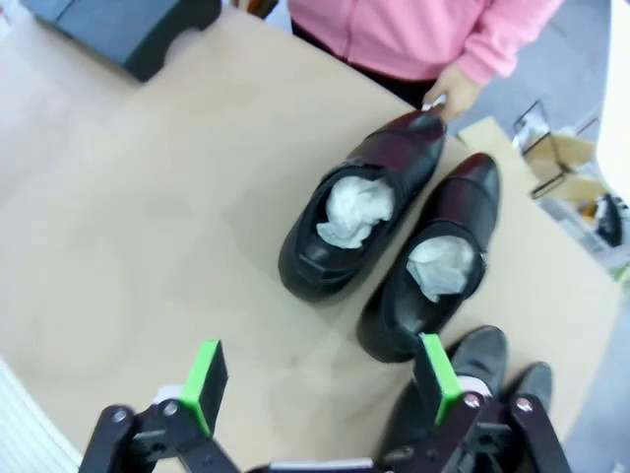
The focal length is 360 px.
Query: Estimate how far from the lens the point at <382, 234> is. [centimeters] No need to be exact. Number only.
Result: 31
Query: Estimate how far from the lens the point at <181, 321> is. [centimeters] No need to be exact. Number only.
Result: 35
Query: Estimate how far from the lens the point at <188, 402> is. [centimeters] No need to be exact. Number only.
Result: 9
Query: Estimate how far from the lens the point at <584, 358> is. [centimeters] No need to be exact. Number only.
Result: 36
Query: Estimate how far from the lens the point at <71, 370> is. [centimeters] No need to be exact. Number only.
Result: 32
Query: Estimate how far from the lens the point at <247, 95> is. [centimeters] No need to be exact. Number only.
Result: 42
